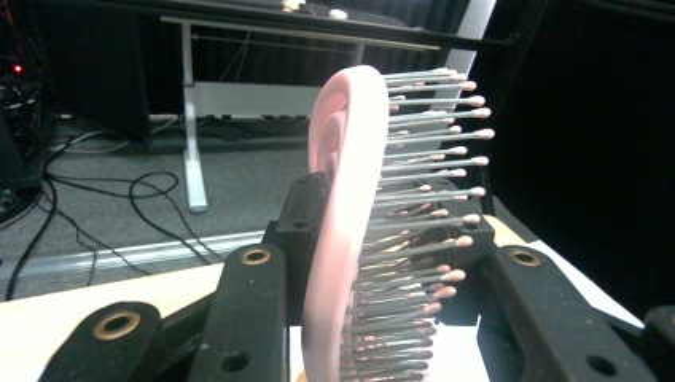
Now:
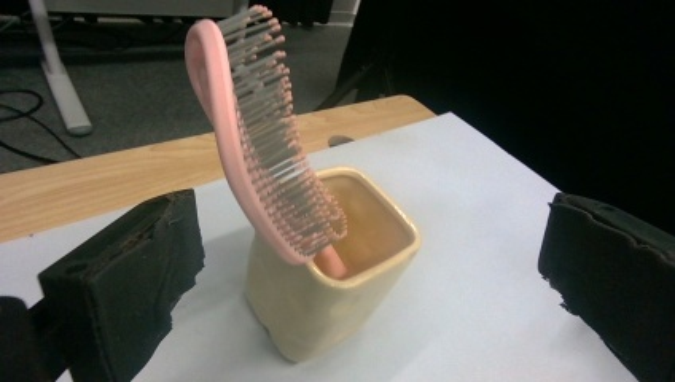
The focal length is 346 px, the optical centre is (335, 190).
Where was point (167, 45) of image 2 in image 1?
[281, 137]
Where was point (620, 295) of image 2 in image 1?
on the gripper
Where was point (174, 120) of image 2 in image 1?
[274, 204]
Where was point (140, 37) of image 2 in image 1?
[260, 130]
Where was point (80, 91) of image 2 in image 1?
[205, 175]
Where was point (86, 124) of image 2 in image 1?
[203, 204]
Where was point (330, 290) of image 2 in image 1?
out of view
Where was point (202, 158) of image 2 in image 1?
hidden
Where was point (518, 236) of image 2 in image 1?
out of view
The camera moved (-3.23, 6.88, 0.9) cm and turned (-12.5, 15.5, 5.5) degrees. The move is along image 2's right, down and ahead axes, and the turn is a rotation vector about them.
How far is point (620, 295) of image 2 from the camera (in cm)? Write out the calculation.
Same point in image 1: it moves with the camera, so can't triangulate
Depth ≈ 6.7 cm
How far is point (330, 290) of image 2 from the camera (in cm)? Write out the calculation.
Same point in image 1: out of view, so can't triangulate
Depth ≈ 17.4 cm
